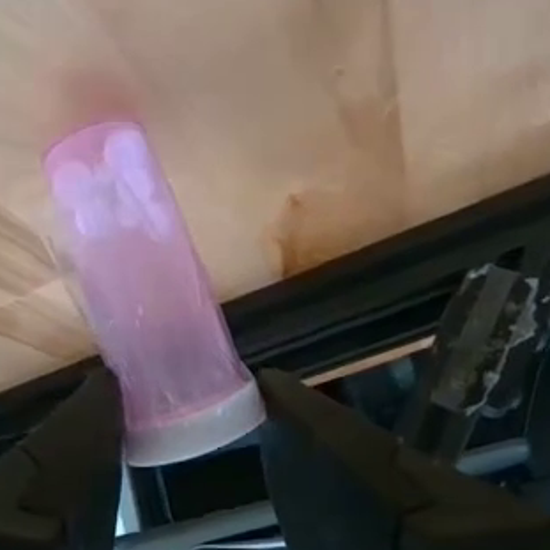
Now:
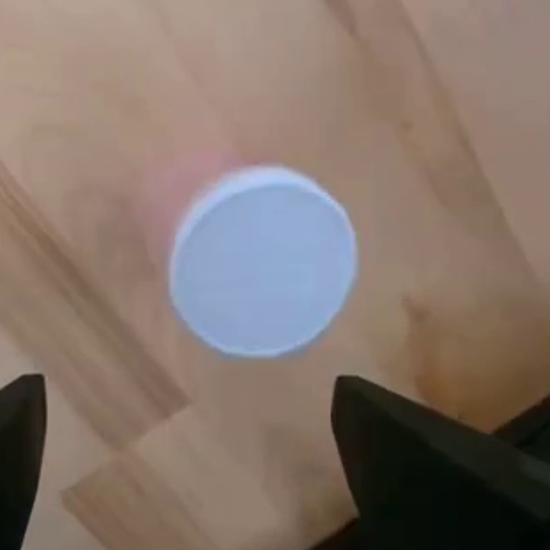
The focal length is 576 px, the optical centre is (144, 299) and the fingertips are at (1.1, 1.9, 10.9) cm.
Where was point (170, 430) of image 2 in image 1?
[64, 281]
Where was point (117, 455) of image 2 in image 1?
[20, 297]
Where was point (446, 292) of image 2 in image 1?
[324, 187]
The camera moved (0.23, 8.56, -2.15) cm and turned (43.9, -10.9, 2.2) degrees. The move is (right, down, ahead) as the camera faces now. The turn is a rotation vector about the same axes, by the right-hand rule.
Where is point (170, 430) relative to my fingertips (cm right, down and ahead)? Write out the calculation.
Match in image 1: (64, 281)
Lens distortion: small
With the camera's turn undone = (64, 281) rotated by (-43.9, 10.9, -2.2) degrees = (182, 821)
Shift in y = 821 - 430 = 391 px
Pixels from centre = 821 - 299 = 522 px
Depth = (focal length * move down - pixels from centre * move ahead) / shift = (576 * 8.56 - 522 * (-2.15)) / 391 = (4930.56 - (-1122.3)) / 391 = 6052.86 / 391 = 15.5 cm
Right of the camera = (x - centre x) * depth / focal length = (170 - 144) * 15.5 / 576 = 0.7 cm
Down from the camera = (y - centre y) * depth / focal length = (430 - 299) * 15.5 / 576 = 3.5 cm
Offset = (right, down, depth) - fingertips = (0.7, 3.5, 15.5) - (1.1, 1.9, 10.9) = (-0.4, 1.6, 4.6) cm
Between the fingers? no
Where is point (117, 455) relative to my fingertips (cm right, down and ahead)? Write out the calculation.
Match in image 1: (20, 297)
Lens distortion: small
With the camera's turn undone = (20, 297) rotated by (-43.9, 10.9, -2.2) degrees = (124, 848)
Shift in y = 848 - 455 = 393 px
Pixels from centre = 848 - 299 = 549 px
Depth = (focal length * move down - pixels from centre * move ahead) / shift = (576 * 8.56 - 549 * (-2.15)) / 393 = (4930.56 - (-1180.35)) / 393 = 6110.91 / 393 = 15.5 cm
Right of the camera = (x - centre x) * depth / focal length = (117 - 144) * 15.5 / 576 = -0.7 cm
Down from the camera = (y - centre y) * depth / focal length = (455 - 299) * 15.5 / 576 = 4.2 cm
Offset = (right, down, depth) - fingertips = (-0.7, 4.2, 15.5) - (1.1, 1.9, 10.9) = (-1.8, 2.3, 4.6) cm
Between the fingers? no
